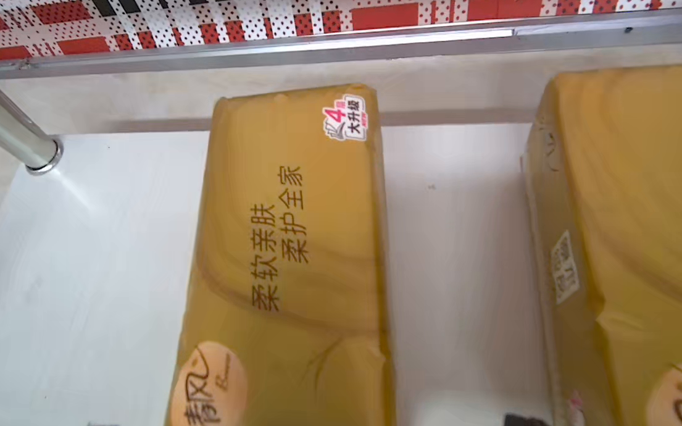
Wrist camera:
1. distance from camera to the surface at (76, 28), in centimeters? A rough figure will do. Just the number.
47
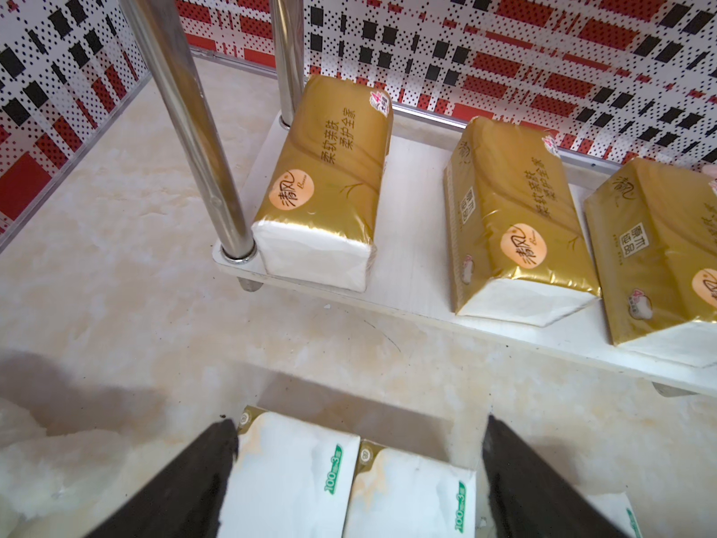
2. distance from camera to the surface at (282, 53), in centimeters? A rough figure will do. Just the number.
27
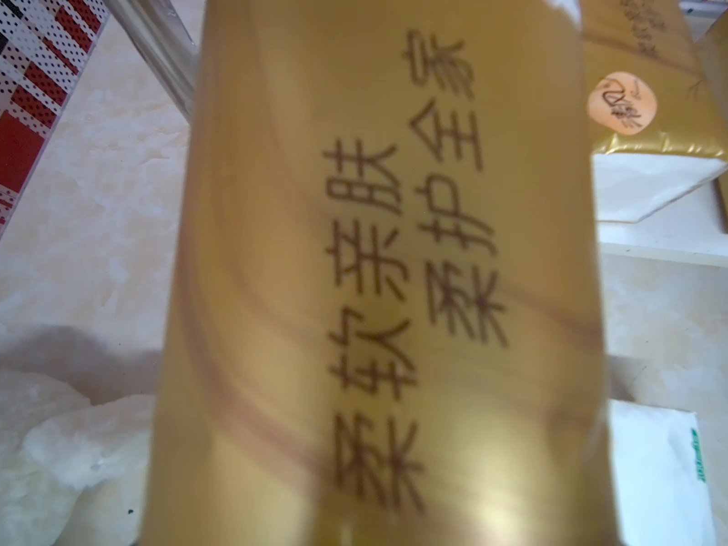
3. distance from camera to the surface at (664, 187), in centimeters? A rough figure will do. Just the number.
16
